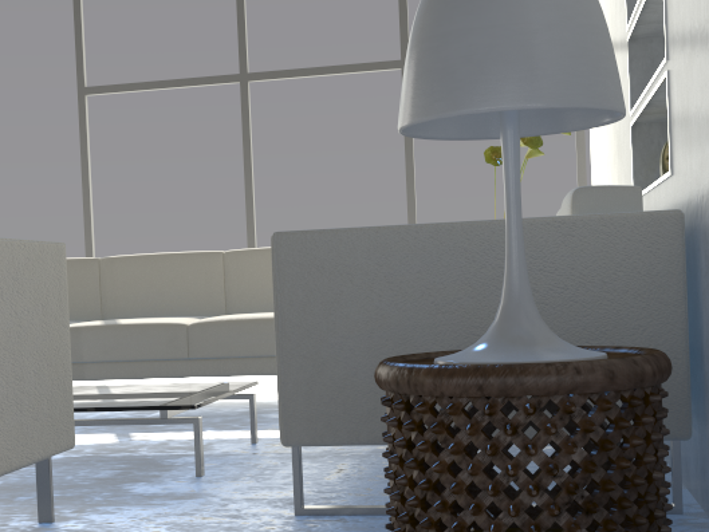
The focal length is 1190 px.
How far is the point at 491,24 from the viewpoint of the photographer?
1.74m

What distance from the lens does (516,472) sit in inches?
65.7

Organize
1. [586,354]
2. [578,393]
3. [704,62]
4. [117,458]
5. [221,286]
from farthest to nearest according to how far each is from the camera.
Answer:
1. [221,286]
2. [117,458]
3. [704,62]
4. [586,354]
5. [578,393]

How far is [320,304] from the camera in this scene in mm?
2398

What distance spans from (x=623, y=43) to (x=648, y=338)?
5.62 feet

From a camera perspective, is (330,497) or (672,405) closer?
(672,405)

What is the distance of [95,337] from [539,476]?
314cm

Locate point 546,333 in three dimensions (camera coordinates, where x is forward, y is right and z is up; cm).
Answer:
(185, 29, -10)

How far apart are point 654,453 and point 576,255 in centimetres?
63

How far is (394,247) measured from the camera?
2.38m

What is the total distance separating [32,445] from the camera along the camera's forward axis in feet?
7.38

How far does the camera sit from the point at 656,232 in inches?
90.9

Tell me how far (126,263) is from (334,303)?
2.93 m

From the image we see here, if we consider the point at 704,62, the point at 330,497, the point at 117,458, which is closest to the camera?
the point at 704,62

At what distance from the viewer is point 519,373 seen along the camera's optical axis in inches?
65.3

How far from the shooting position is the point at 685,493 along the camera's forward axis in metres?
2.57

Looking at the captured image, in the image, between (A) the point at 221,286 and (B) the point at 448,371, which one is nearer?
(B) the point at 448,371

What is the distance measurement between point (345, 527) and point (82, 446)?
163cm

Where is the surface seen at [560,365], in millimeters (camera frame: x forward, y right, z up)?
(1666, 284, -138)

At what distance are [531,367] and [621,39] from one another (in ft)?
8.03

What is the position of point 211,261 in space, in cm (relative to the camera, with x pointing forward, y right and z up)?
(511, -62, 2)

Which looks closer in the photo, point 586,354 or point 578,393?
point 578,393

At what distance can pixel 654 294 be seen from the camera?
90.9 inches
